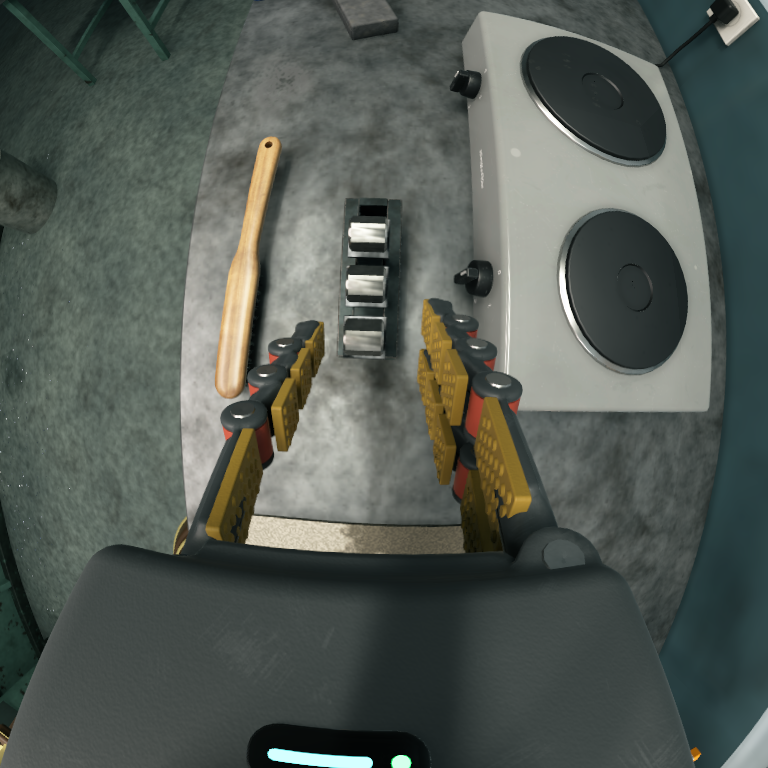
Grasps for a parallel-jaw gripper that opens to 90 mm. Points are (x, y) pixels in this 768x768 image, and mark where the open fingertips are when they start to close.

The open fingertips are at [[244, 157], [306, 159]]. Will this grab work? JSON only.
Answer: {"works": false, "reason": "off_balance"}

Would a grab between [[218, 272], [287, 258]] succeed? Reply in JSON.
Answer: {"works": true}

